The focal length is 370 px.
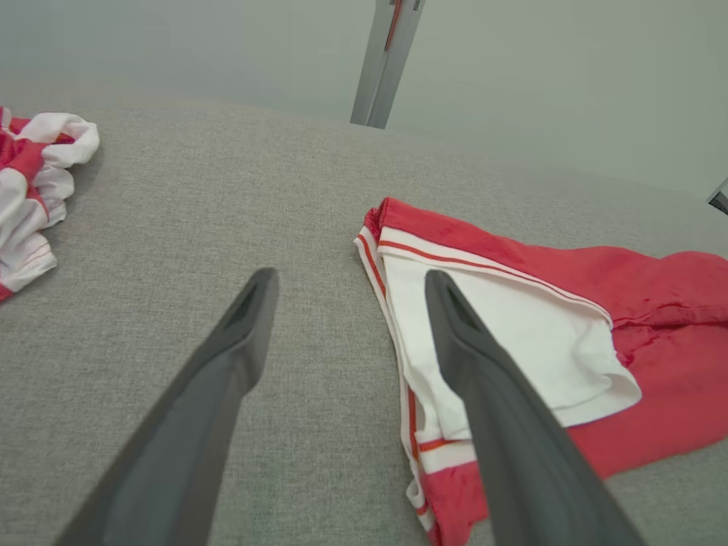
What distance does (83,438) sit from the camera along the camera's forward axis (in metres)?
0.150

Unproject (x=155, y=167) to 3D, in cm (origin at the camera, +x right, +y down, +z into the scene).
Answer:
(-16.2, -8.2, 27.4)

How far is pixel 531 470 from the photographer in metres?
0.060

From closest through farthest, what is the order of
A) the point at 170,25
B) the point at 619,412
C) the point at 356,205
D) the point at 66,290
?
the point at 66,290 < the point at 619,412 < the point at 356,205 < the point at 170,25

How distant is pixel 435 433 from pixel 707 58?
103.7cm

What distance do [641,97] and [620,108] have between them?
0.150 feet

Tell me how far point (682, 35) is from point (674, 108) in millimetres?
162

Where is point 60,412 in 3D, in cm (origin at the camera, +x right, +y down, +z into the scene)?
(-13.4, 6.2, 15.3)

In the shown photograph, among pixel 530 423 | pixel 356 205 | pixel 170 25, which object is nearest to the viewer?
pixel 530 423

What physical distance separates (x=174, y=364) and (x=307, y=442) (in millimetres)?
76

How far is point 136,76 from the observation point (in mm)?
624

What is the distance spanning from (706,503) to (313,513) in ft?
0.756

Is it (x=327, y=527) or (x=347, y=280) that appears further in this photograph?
(x=347, y=280)

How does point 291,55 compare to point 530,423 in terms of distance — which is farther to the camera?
point 291,55

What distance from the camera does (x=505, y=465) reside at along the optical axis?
0.209 ft

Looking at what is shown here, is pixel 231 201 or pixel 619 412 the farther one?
pixel 231 201

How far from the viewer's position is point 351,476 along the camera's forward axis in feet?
0.568

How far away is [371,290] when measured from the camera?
0.798 ft

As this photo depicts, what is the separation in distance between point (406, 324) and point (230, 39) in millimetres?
643

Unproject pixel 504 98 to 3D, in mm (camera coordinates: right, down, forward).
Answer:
(289, -360, 762)

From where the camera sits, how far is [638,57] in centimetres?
73.7

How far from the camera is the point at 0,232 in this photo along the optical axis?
0.566 ft

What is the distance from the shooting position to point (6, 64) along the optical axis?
57.3 cm
